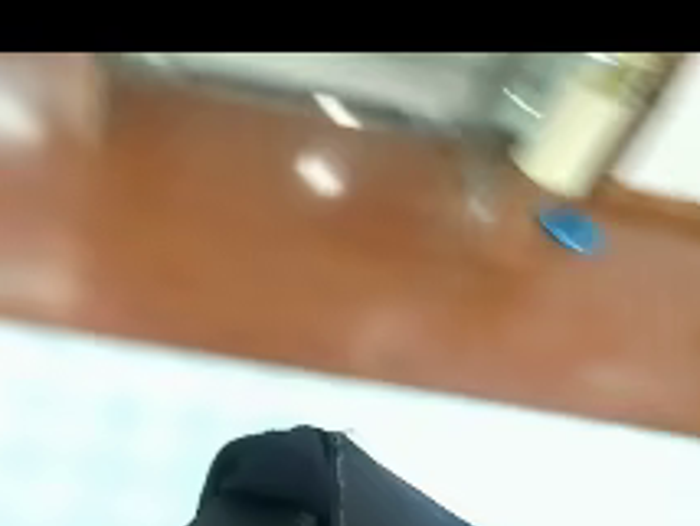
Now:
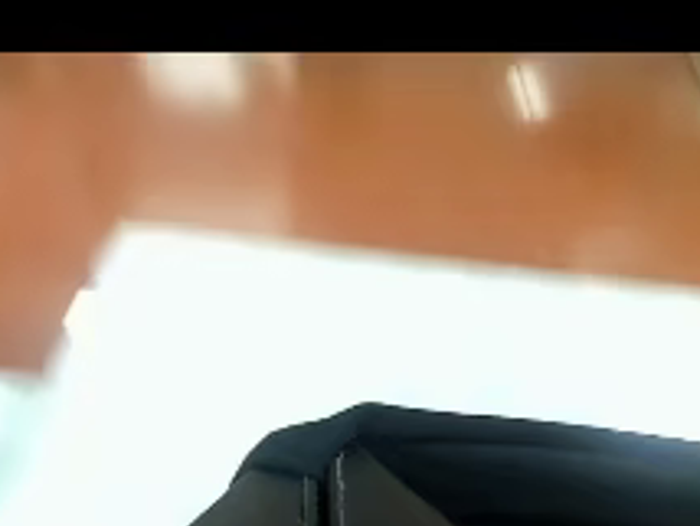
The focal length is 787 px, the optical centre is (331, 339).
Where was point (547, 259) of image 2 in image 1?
[313, 375]
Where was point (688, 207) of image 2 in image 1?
[434, 330]
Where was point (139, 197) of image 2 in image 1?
out of view
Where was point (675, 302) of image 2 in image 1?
[423, 417]
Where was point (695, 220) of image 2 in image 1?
[440, 342]
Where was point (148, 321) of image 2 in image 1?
out of view
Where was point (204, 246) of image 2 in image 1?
out of view
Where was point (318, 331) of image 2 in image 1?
[85, 443]
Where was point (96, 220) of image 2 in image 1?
out of view
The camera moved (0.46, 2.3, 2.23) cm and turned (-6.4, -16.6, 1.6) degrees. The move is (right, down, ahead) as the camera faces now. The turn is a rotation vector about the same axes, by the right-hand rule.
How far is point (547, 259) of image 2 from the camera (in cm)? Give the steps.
Match in image 1: (313, 375)
Lens distortion: small
Corrected for the turn = (313, 375) rotated by (6.4, 16.6, -1.6) degrees = (546, 283)
Disparity in y = 283 - 259 = 24 px
Pixels from centre = 283 - 339 = -56 px
Depth = (focal length · move down - pixels from centre · move ahead) / disparity = (787 · 2.3 - (-56) · 2.23) / 24 = (1810.1 - (-124.88)) / 24 = 1934.98 / 24 = 80.6 cm
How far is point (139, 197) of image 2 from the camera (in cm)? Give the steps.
Match in image 1: out of view, so can't triangulate
Depth by eye ≈ 82.1 cm
